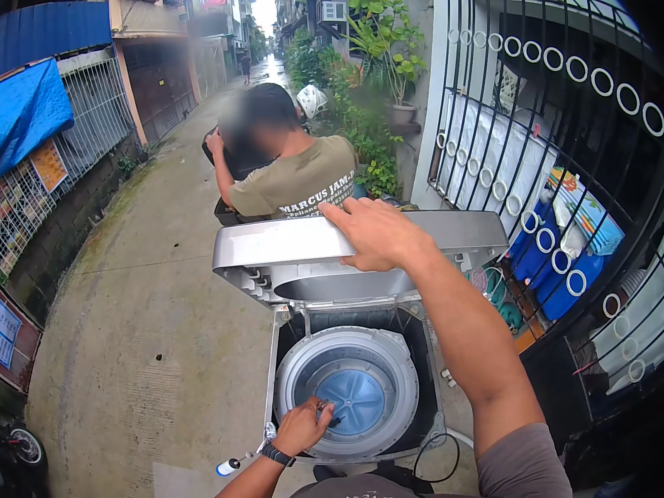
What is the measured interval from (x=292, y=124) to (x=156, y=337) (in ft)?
5.883

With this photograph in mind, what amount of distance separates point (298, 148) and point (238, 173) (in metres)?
0.705

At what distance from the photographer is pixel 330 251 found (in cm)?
39.5

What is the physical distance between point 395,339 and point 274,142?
736 mm

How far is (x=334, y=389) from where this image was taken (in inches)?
43.07

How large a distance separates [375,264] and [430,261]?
72mm

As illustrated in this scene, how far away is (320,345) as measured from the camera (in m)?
0.828

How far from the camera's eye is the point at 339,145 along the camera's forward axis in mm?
757

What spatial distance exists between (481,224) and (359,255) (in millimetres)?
760

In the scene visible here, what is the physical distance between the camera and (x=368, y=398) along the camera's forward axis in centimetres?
105.8

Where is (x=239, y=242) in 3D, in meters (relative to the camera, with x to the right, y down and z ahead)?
(-0.144, -0.010, 0.382)

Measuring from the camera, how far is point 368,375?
111.2 cm

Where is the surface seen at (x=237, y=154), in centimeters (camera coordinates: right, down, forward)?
(-44.1, -45.0, 110.1)

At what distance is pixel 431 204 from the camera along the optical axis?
67.07 inches

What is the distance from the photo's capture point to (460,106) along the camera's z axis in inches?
39.78

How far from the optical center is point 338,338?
0.842 metres

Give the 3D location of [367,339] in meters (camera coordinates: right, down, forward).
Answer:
(0.122, 0.305, 0.828)
